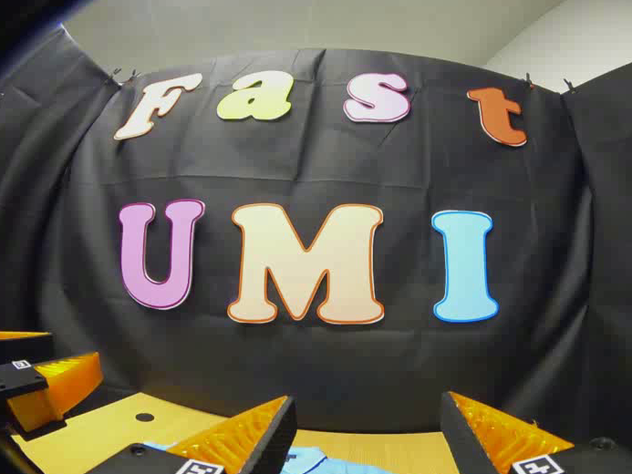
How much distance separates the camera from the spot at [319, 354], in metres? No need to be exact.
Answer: 0.60 m
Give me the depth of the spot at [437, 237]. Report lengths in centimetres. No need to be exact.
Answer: 64 cm
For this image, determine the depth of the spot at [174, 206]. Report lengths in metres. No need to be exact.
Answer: 0.67 m
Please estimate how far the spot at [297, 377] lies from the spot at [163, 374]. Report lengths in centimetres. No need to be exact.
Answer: 37 cm
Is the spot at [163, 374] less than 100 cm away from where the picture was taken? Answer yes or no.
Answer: yes
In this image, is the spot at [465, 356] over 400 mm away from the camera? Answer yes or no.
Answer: yes
